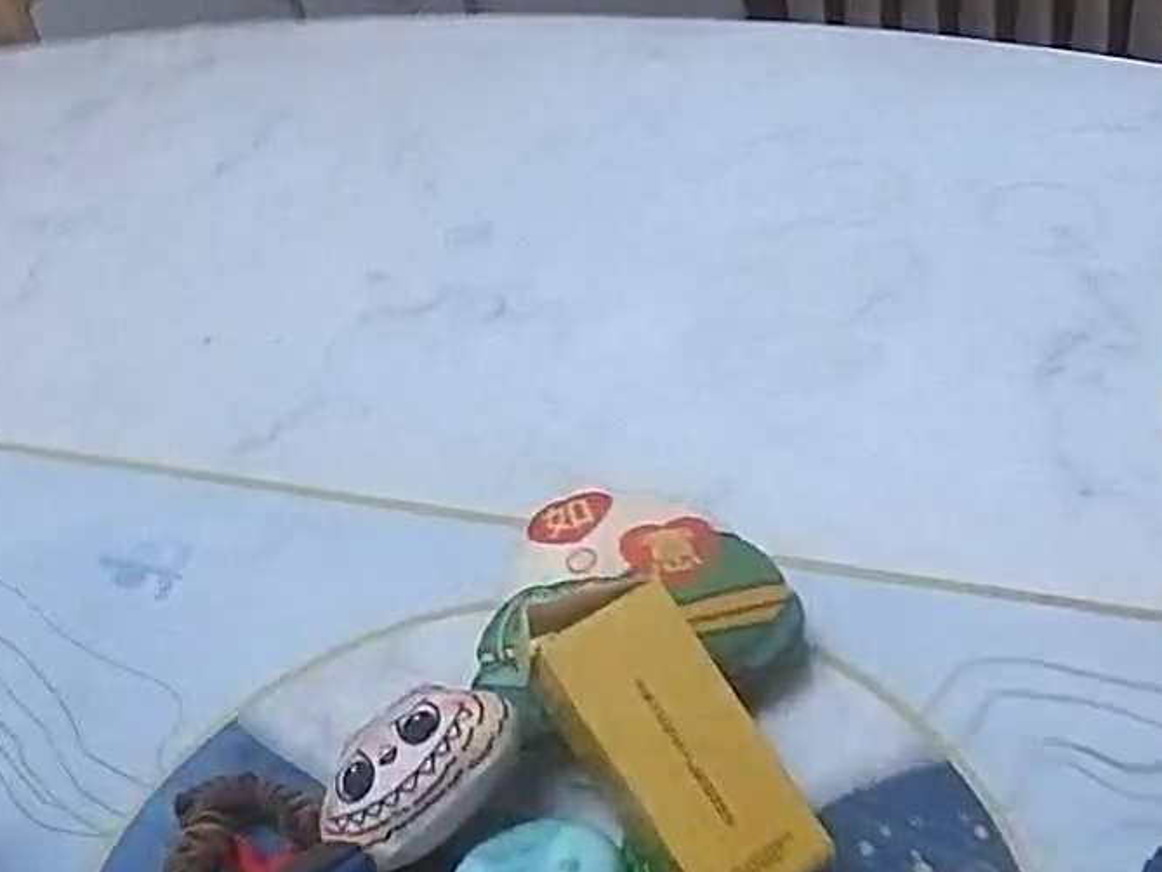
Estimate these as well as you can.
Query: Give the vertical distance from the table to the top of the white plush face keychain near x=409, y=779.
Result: 42 millimeters.
